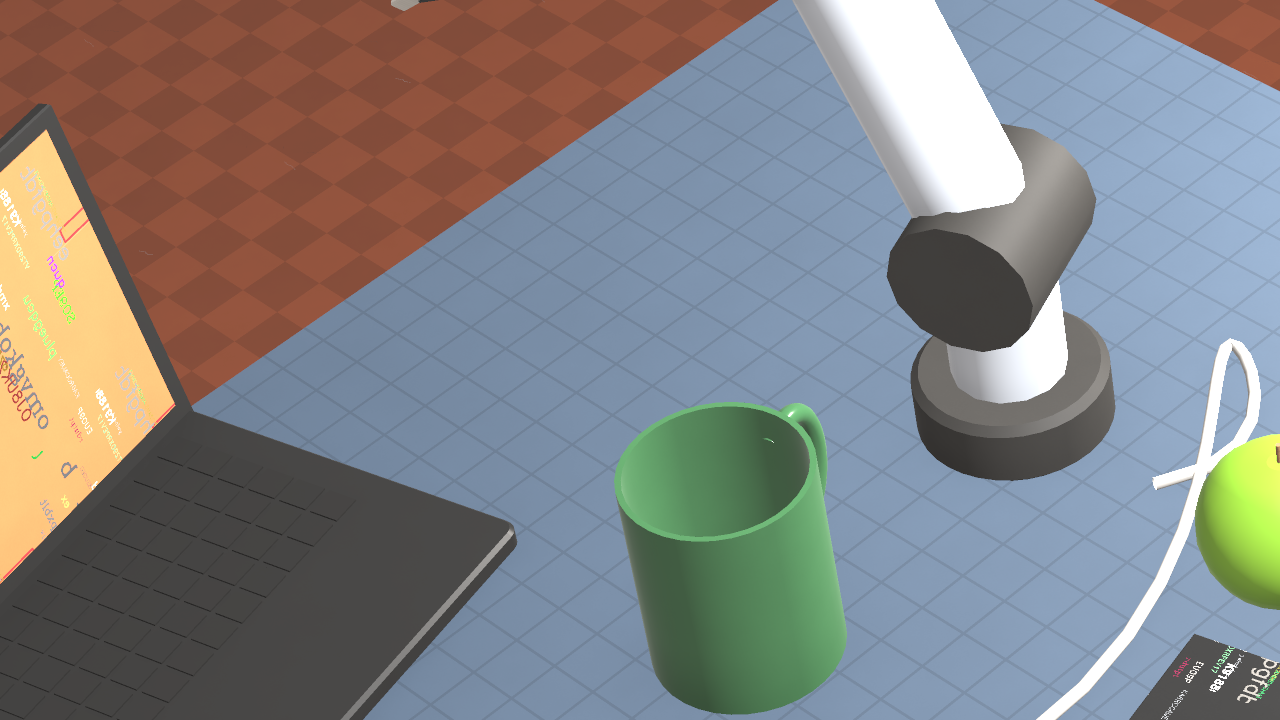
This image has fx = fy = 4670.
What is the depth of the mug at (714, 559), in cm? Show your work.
True size ≈ 8.9 cm
Edges: (632, 569), (831, 547)
Size in pixels = sqrt((831 - 632)^2 + (569 - 547)^2) = 200 px
Distance = focal length * true size / size in pixels = 4670 * 8.9 / 200 = 207.8 cm
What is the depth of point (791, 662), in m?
2.094
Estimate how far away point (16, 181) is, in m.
2.198
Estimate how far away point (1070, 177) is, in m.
2.148
